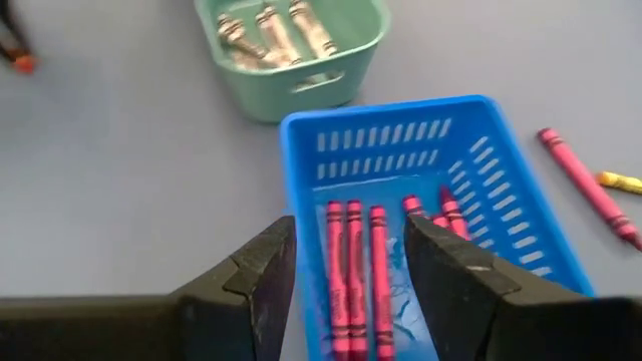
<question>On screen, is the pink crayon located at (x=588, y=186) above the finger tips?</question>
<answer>Yes.</answer>
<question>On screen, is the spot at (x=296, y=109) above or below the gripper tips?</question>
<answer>Above.</answer>
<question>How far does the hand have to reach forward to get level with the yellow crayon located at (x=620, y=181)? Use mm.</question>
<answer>97 millimeters.</answer>
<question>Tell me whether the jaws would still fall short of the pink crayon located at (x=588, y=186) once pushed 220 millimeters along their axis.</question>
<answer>No.</answer>
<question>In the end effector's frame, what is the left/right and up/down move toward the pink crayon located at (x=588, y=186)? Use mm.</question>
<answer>160 millimeters to the right, 20 millimeters down.</answer>
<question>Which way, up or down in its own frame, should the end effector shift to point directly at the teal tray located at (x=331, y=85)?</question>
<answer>Up.</answer>
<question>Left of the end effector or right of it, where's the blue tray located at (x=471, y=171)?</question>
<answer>Right.</answer>
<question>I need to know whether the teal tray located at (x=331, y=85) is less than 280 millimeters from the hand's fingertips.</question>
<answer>Yes.</answer>
